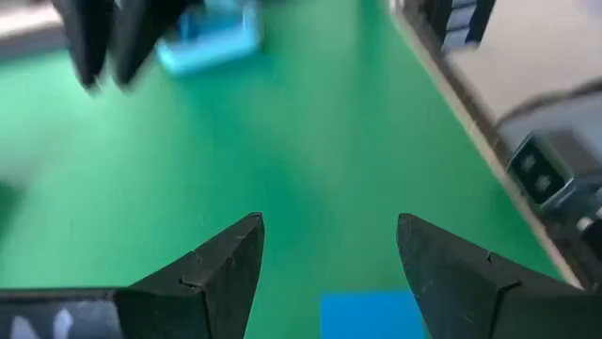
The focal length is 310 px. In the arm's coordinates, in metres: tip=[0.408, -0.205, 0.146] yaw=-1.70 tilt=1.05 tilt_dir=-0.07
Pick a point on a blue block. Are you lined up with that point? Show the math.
Blue block: at (379, 314)
Spot straight below the gripper: (338, 305)
Offset right in the image ~ 0.023 m
Offset up in the image ~ -0.006 m
Image right, in the arm's axes = (cos(yaw), sin(yaw)) = (cos(-1.70), sin(-1.70)) = (-0.129, -0.992)
Image up, in the arm's axes = (-sin(yaw), cos(yaw)) = (0.992, -0.129)
Move = offset right * image right + offset up * image up = 0.023 * (-0.129, -0.992) + (-0.006) * (0.992, -0.129) = (-0.009, -0.022) m
Target = tip + move = (0.408, -0.205) + (-0.009, -0.022) = (0.399, -0.227) m
Distance to move = sqrt((-0.009)**2 + (-0.022)**2) = 0.024 m
Lined up (within 0.02 m)? 0.024 >= 0.02, so no
